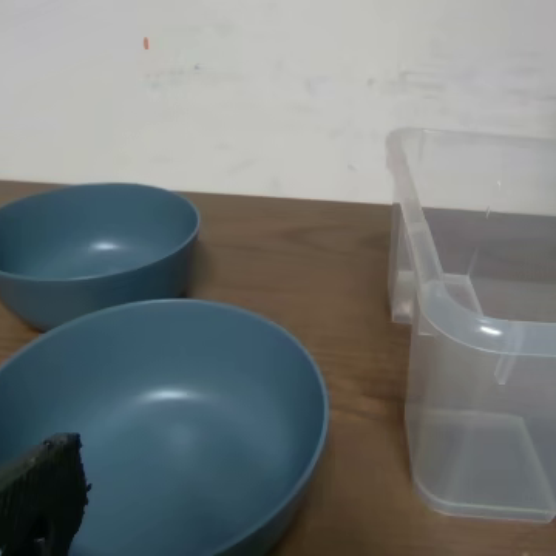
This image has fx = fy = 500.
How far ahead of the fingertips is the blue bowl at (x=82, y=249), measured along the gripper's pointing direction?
About 356mm.
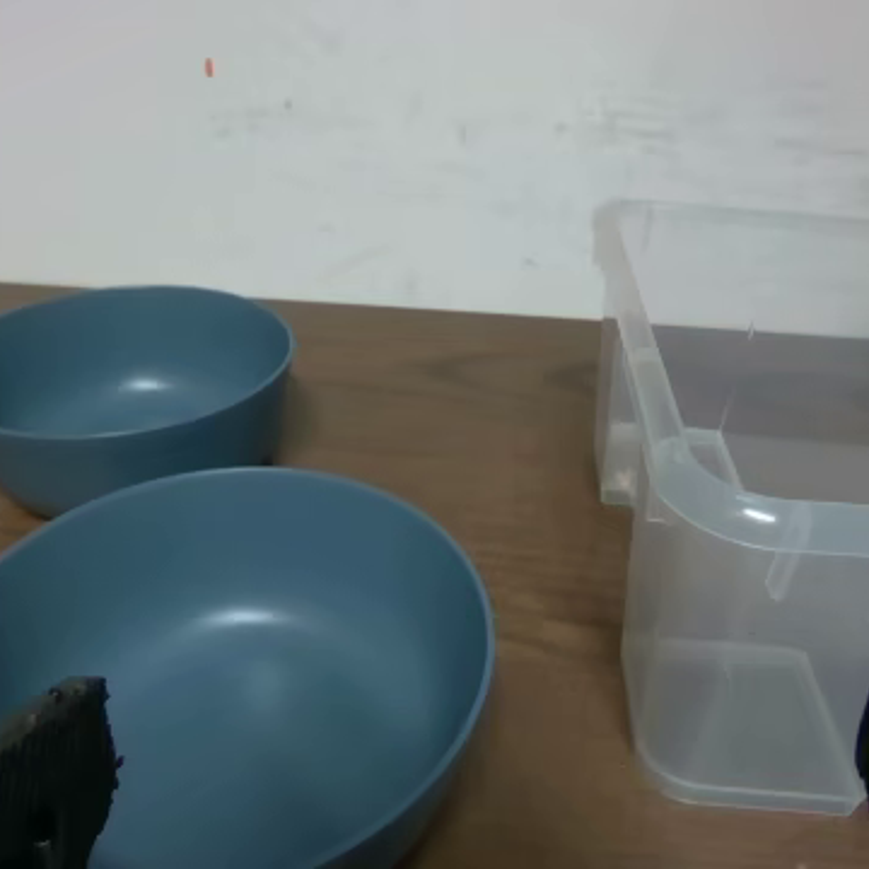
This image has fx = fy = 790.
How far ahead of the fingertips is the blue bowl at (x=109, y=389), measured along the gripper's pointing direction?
About 354mm.
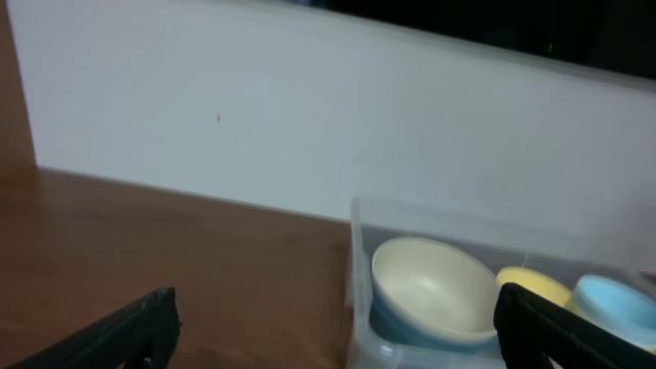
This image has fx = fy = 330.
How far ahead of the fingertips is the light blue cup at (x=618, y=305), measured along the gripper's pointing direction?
About 189mm.
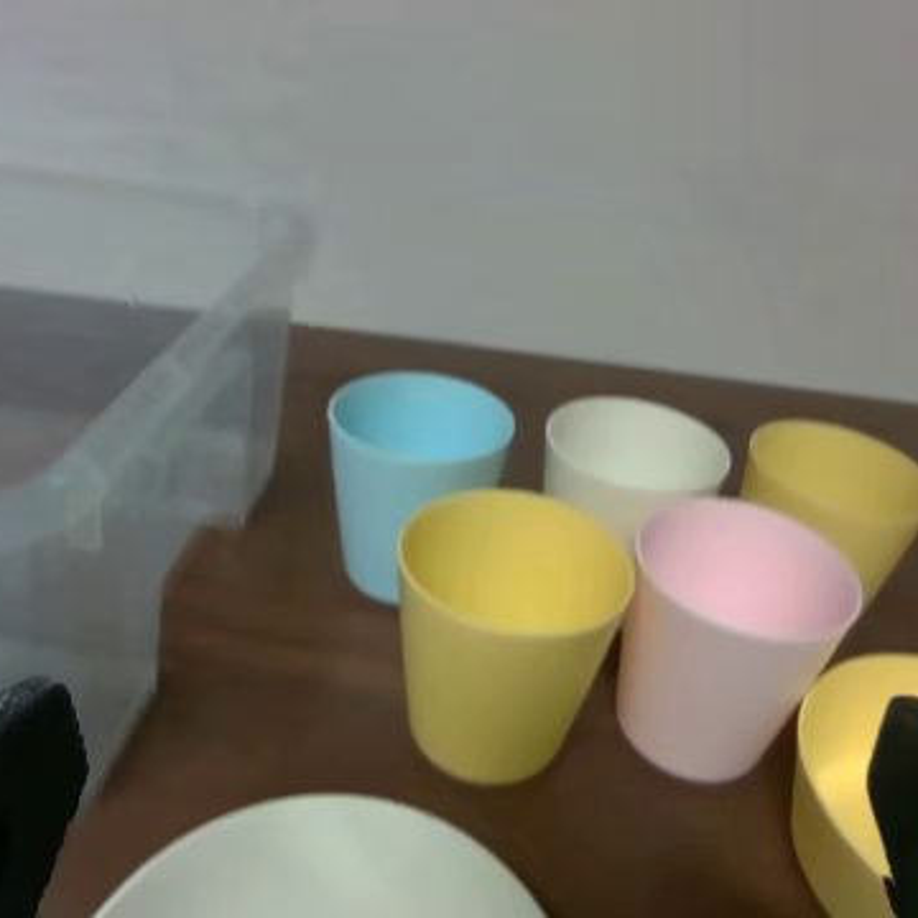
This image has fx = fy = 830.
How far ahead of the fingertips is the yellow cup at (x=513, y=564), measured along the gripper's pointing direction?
About 182mm.
